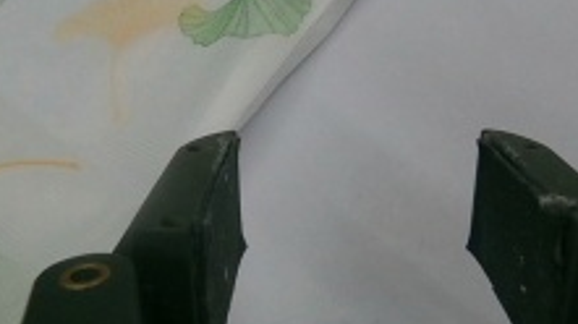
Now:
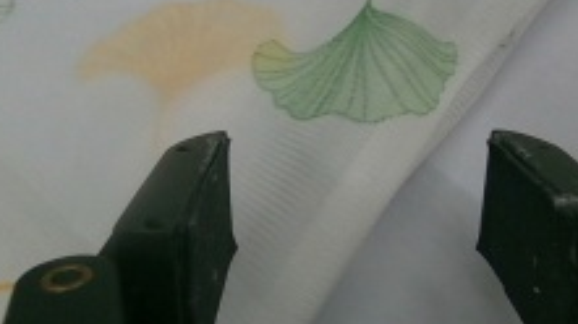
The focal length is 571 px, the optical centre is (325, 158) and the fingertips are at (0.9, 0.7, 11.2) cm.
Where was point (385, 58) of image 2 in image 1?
[261, 0]
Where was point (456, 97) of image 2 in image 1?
[310, 25]
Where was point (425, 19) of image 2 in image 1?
out of view
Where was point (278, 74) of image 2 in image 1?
[197, 25]
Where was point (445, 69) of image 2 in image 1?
[303, 8]
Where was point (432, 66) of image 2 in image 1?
[294, 6]
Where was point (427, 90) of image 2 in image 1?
[290, 20]
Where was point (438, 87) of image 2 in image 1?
[298, 19]
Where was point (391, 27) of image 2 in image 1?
out of view
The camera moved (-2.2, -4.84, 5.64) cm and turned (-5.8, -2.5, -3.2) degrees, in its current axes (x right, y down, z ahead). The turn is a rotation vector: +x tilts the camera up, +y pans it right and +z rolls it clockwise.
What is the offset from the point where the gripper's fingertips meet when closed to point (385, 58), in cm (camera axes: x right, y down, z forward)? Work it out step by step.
In image 1: (261, 0)
Lens distortion: small
Without the rotation = (261, 0) rotated by (5.8, 2.5, 3.2) degrees = (295, -66)
Parallax in y = -66 - 58 = -124 px
Pixels from centre = -66 - 158 = -224 px
Depth = (focal length * move down - pixels from centre * move ahead) / parallax = (571 * (-4.84) - (-224) * 5.64) / (-124) = (-2763.64 - (-1263.36)) / (-124) = -1500.28 / (-124) = 12.1 cm
Right of the camera = (x - centre x) * depth / focal length = (385 - 325) * 12.1 / 571 = 1.3 cm
Down from the camera = (y - centre y) * depth / focal length = (58 - 158) * 12.1 / 571 = -2.1 cm
From the fingertips = (right, down, depth) - fingertips = (1.3, -2.1, 12.1) - (0.9, 0.7, 11.2) = (0.4, -2.8, 0.9) cm
Between the fingers? no
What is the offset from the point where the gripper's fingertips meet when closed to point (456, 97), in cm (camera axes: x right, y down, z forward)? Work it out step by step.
In image 1: (310, 25)
Lens distortion: small
Without the rotation = (310, 25) rotated by (5.8, 2.5, 3.2) degrees = (344, -38)
Parallax in y = -38 - 97 = -135 px
Pixels from centre = -38 - 158 = -196 px
Depth = (focal length * move down - pixels from centre * move ahead) / parallax = (571 * (-4.84) - (-196) * 5.64) / (-135) = (-2763.64 - (-1105.44)) / (-135) = -1658.2 / (-135) = 12.3 cm
Right of the camera = (x - centre x) * depth / focal length = (456 - 325) * 12.3 / 571 = 2.8 cm
Down from the camera = (y - centre y) * depth / focal length = (97 - 158) * 12.3 / 571 = -1.3 cm
From the fingertips = (right, down, depth) - fingertips = (2.8, -1.3, 12.3) - (0.9, 0.7, 11.2) = (1.9, -2.0, 1.1) cm
Between the fingers? no
